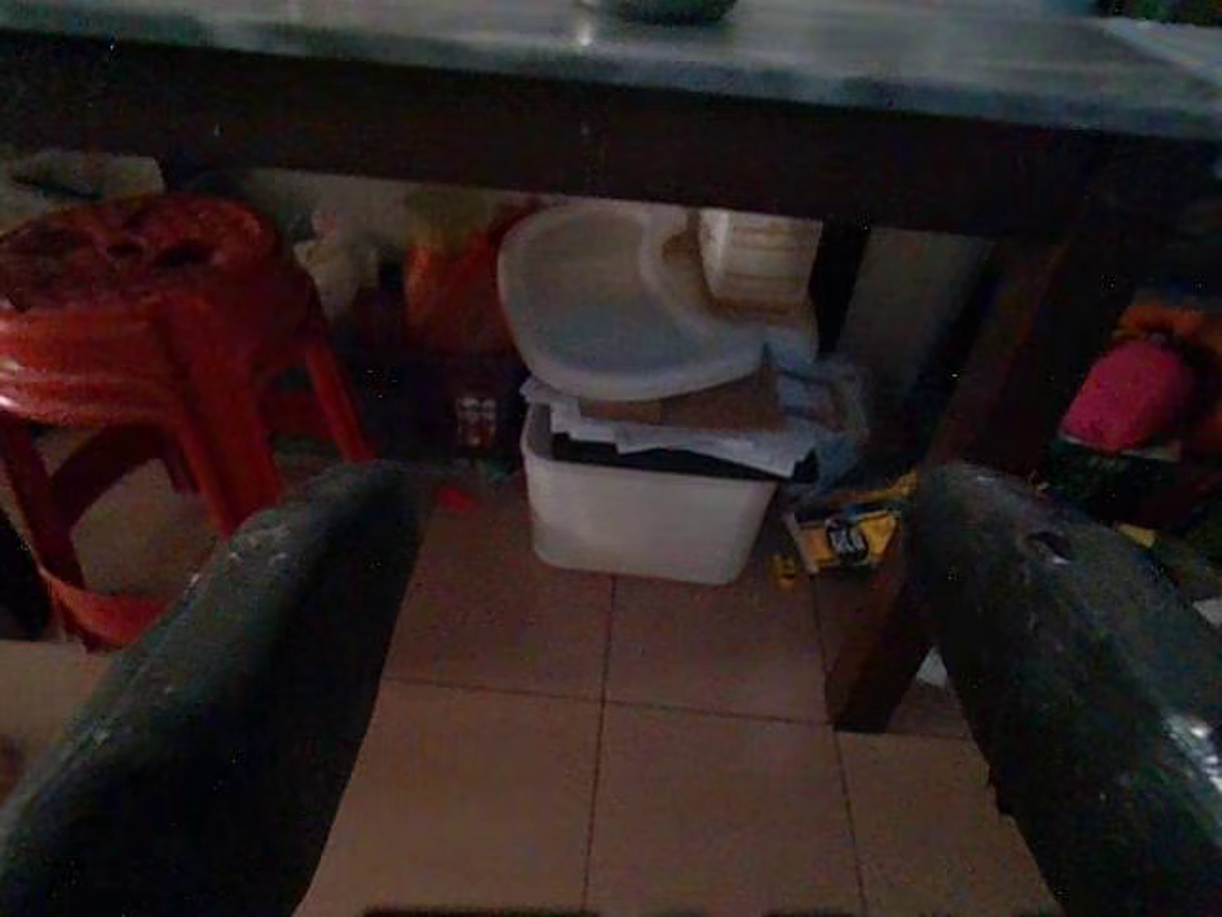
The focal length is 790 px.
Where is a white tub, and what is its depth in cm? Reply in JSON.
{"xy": [608, 520], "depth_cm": 95.6}
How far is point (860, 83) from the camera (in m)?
0.42
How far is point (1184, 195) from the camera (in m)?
0.46
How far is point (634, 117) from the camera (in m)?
0.45
